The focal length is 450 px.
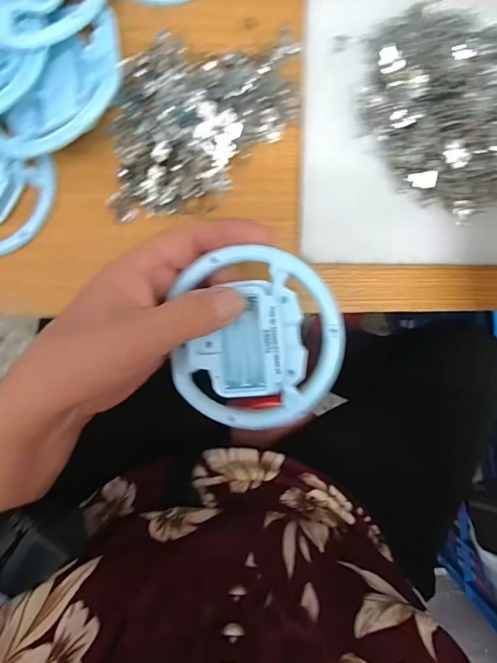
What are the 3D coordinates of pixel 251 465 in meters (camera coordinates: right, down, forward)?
(0.002, 0.116, 0.387)

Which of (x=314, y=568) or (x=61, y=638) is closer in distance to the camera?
(x=61, y=638)

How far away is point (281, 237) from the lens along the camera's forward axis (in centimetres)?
32.0

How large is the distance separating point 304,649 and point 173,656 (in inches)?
2.52

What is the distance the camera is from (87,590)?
257 mm

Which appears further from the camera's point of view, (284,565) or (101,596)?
(284,565)

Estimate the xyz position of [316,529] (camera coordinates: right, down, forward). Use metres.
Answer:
(0.051, 0.150, 0.339)

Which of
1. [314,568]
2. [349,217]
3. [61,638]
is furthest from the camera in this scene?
[349,217]

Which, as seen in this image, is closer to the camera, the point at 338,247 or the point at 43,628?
the point at 43,628

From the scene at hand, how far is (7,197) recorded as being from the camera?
0.969 ft

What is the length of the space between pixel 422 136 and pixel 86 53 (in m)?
0.22

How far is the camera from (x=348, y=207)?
1.042 ft

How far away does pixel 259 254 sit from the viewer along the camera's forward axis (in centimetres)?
25.4

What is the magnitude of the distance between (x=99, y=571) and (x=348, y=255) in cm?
26.2

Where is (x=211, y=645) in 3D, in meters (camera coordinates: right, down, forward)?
(-0.019, 0.159, 0.227)

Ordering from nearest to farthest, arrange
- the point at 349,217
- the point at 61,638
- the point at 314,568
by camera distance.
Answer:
the point at 61,638
the point at 314,568
the point at 349,217

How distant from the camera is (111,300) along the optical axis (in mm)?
232

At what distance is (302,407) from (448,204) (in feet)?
0.60

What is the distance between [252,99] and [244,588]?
310 mm

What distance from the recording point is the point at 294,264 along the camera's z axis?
0.824ft

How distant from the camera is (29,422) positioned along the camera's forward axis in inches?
9.85

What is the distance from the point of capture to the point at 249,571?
0.28 metres

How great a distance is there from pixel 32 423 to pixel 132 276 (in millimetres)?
100
